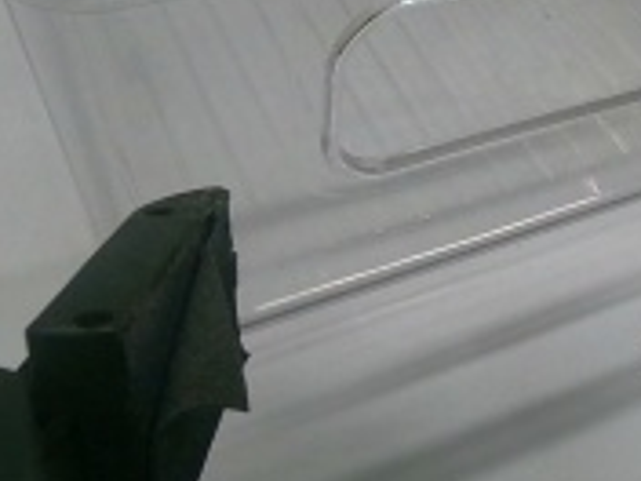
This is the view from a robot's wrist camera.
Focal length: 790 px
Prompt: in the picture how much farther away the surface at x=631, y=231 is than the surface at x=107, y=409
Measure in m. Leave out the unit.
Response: 0.092

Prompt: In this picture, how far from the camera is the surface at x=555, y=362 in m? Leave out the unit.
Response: 0.151

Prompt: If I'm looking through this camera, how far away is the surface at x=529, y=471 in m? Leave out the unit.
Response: 0.138

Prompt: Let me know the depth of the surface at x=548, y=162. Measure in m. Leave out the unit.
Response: 0.180

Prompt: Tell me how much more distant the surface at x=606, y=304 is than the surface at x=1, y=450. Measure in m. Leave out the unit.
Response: 0.089

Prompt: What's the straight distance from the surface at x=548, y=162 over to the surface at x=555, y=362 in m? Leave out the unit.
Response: 0.051

